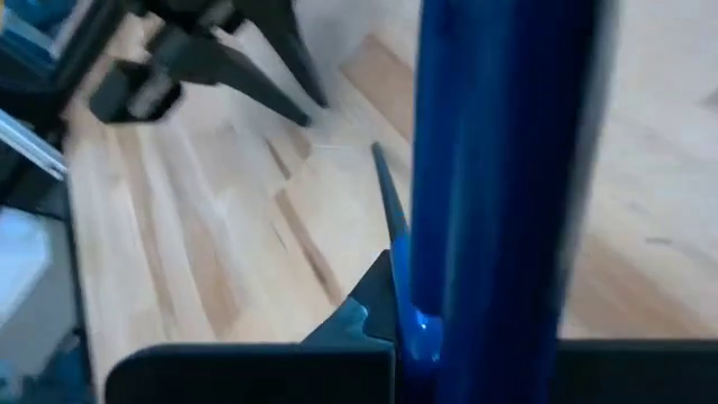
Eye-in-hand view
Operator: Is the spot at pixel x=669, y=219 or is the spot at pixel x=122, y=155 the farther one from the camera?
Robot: The spot at pixel x=122, y=155 is further.
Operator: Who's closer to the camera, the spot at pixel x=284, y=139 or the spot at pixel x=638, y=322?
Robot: The spot at pixel x=638, y=322 is nearer.
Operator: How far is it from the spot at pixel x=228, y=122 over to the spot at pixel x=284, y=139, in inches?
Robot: My estimate is 2.7 inches.
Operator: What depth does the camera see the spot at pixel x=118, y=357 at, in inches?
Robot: Roughly 11.4 inches.
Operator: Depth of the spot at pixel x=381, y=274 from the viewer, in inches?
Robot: 3.4 inches, roughly.
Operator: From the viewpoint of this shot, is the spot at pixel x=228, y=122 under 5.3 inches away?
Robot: No
